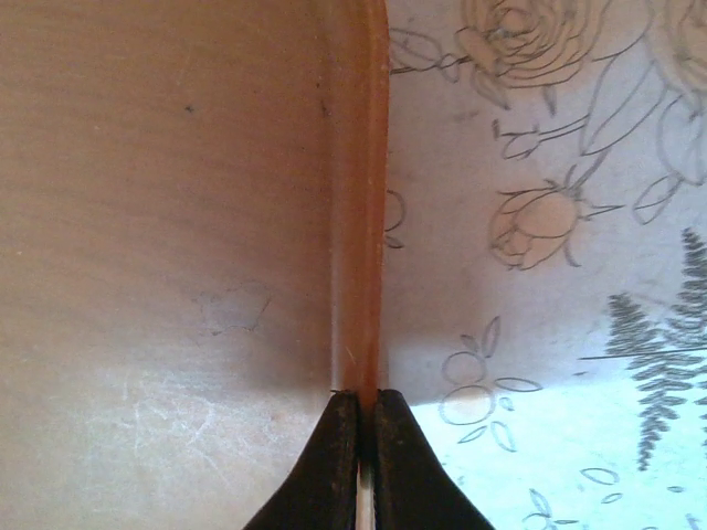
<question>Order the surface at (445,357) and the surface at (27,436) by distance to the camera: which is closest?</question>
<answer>The surface at (445,357) is closer to the camera.</answer>
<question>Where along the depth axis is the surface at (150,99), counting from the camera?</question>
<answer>The depth is 8.1 centimeters.</answer>
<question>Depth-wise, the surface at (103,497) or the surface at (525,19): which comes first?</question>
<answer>The surface at (525,19) is in front.</answer>
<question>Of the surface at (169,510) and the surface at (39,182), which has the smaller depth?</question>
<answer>The closer one is the surface at (39,182).</answer>
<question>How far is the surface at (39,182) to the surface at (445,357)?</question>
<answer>Somewhere around 9.5 centimeters.</answer>
